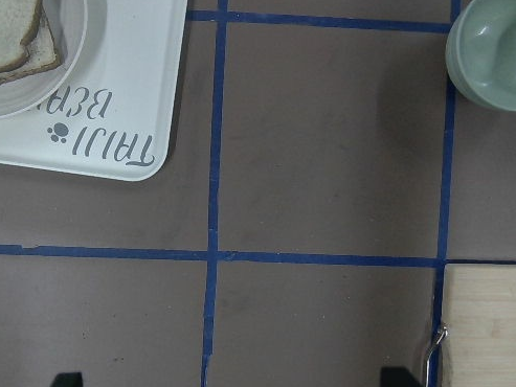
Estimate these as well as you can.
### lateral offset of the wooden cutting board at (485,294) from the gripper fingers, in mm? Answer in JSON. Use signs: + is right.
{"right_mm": 278}

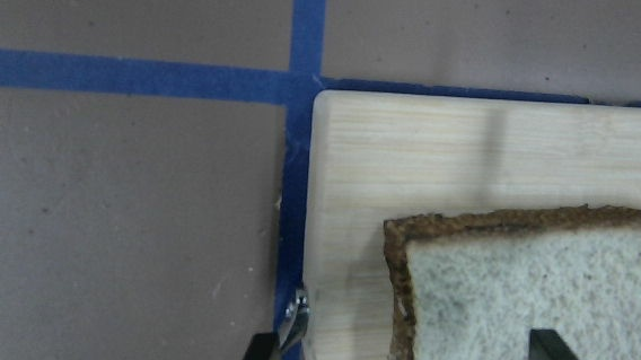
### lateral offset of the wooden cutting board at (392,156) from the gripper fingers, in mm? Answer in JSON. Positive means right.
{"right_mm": -3}

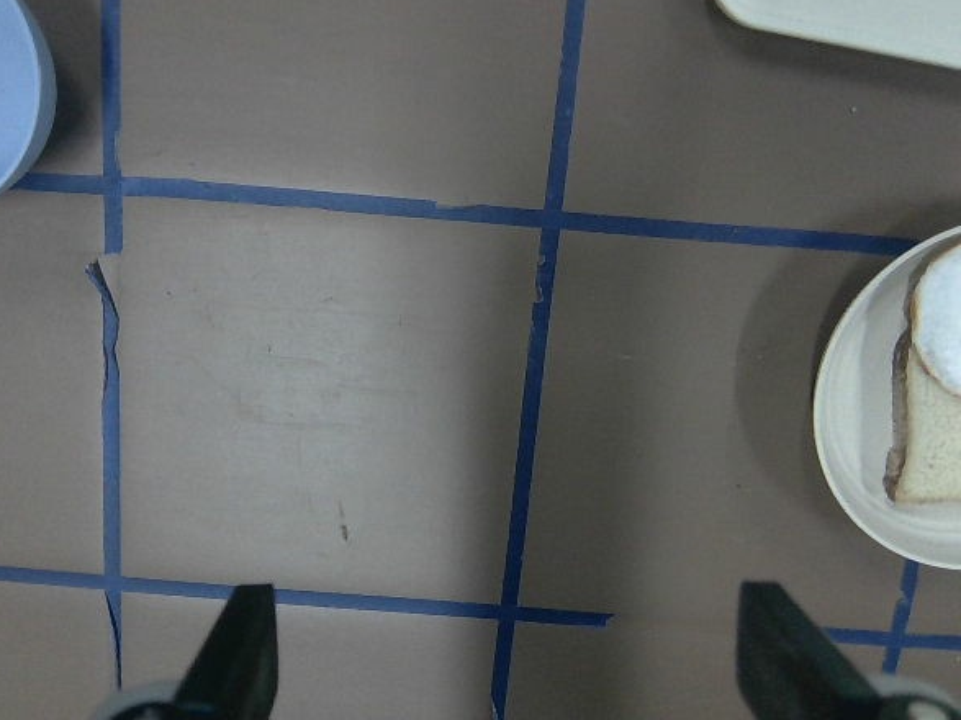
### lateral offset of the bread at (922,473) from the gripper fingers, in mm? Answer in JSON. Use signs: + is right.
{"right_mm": 256}

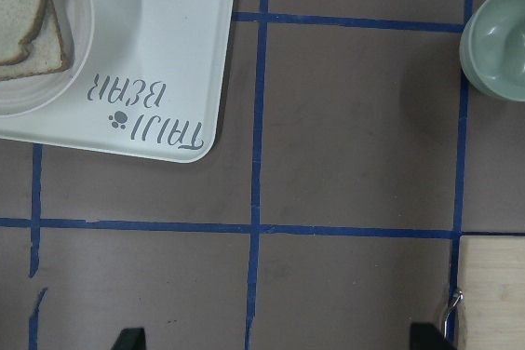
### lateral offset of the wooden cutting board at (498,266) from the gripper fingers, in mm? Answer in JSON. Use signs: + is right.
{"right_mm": 275}

